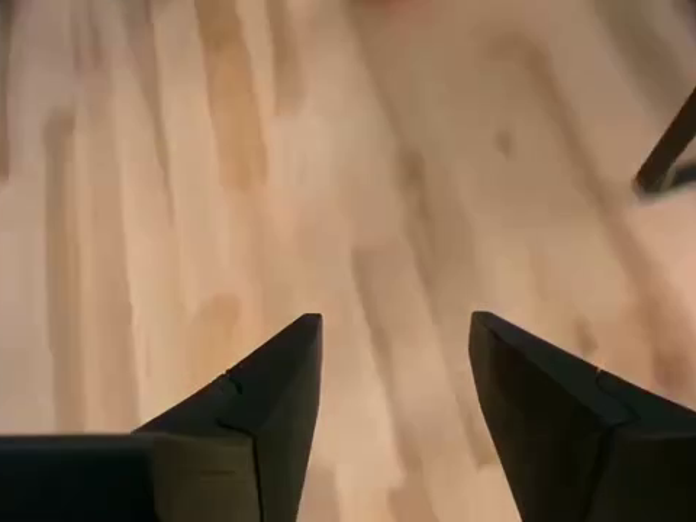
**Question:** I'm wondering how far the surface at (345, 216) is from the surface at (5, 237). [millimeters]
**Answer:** 313 mm

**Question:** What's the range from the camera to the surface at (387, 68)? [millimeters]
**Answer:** 368 mm

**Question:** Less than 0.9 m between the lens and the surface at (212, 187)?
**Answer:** yes

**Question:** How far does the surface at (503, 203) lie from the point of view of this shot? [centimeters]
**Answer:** 31.4 cm

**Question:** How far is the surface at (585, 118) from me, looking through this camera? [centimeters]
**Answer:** 31.5 cm

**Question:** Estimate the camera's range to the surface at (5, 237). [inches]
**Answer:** 16.6 in

